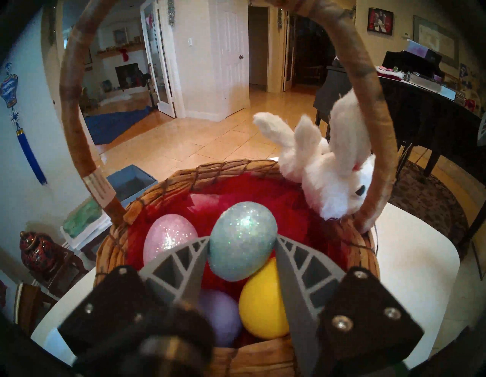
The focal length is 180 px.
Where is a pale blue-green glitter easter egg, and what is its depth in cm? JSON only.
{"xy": [243, 238], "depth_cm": 10.7}
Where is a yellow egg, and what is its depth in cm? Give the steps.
Pixel: (263, 300)
Opposite edges: (255, 273), (267, 339)
Size in pixels = sqrt((267 - 255)^2 + (339 - 273)^2) = 67 px
Physical size ≈ 3.8 cm
Depth = focal length * physical size / size in pixels = 180 * 3.8 / 67 = 10.2 cm
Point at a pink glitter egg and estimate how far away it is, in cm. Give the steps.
Pixel: (168, 239)
Opposite edges: (143, 245), (189, 222)
Size in pixels = sqrt((189 - 143)^2 + (245 - 222)^2) = 51 px
Physical size ≈ 3.4 cm
Depth = focal length * physical size / size in pixels = 180 * 3.4 / 51 = 12.0 cm
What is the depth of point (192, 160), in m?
2.029
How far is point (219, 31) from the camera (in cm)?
231.6
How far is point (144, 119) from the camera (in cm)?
327.9
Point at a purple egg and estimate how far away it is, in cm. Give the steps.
Pixel: (218, 313)
Opposite edges: (208, 289), (235, 339)
Size in pixels = sqrt((235 - 208)^2 + (339 - 289)^2) = 57 px
Physical size ≈ 3.5 cm
Depth = focal length * physical size / size in pixels = 180 * 3.5 / 57 = 11.1 cm
